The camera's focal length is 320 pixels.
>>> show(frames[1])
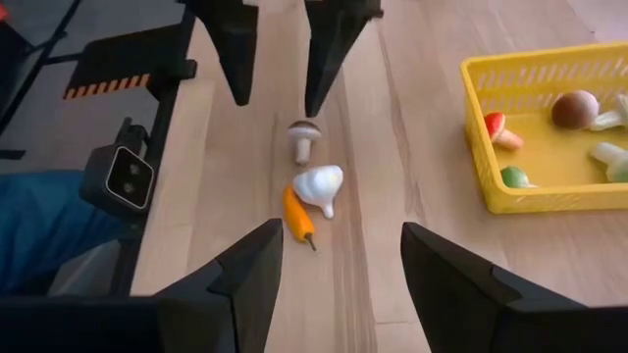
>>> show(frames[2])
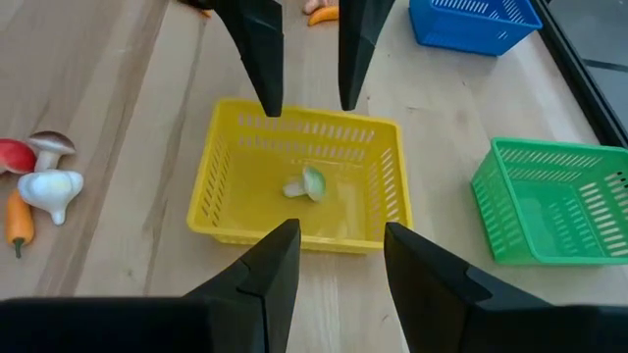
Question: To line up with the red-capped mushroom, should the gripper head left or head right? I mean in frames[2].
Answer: left

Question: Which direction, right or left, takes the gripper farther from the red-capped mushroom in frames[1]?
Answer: left

